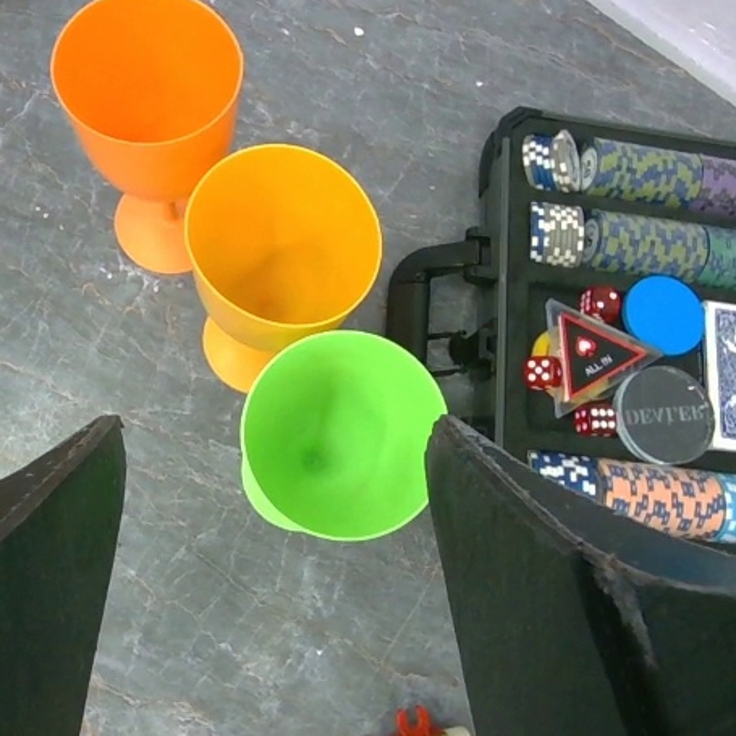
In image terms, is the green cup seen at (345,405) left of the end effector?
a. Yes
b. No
b.
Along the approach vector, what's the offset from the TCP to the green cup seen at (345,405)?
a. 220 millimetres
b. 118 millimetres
b.
